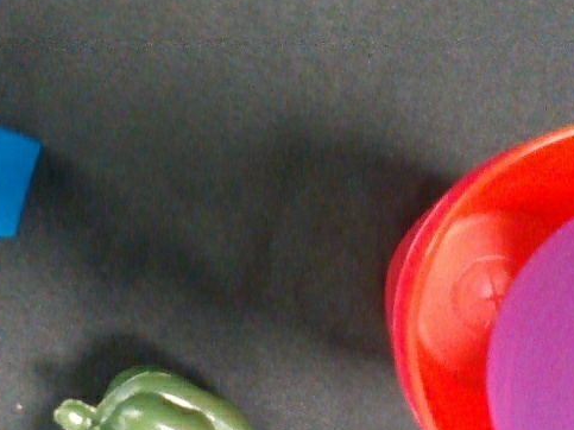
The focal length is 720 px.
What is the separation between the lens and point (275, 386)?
0.226 meters

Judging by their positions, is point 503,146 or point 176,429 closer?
point 176,429

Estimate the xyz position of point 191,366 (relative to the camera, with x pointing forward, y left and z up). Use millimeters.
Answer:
(226, 30, -48)

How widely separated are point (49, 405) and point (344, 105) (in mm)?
132

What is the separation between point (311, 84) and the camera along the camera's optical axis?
22.8 centimetres

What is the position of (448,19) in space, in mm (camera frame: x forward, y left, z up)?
(229, -50, 61)

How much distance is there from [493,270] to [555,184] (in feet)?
0.134

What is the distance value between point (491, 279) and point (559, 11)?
0.088 metres

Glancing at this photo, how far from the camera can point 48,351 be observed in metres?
0.226

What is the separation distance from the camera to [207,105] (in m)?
0.228

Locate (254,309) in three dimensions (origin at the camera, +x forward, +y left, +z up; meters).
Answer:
(0.226, 0.010, -0.030)

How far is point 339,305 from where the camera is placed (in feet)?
0.743

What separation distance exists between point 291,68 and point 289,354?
9.0cm

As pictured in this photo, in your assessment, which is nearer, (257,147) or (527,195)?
(527,195)

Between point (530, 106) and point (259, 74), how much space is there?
85mm

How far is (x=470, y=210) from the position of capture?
0.209 metres

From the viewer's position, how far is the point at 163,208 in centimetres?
22.7

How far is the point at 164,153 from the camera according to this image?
0.228m

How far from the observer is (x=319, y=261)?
22.7 cm

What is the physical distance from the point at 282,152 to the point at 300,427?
8.6 cm

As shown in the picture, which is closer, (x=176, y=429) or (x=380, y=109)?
(x=176, y=429)
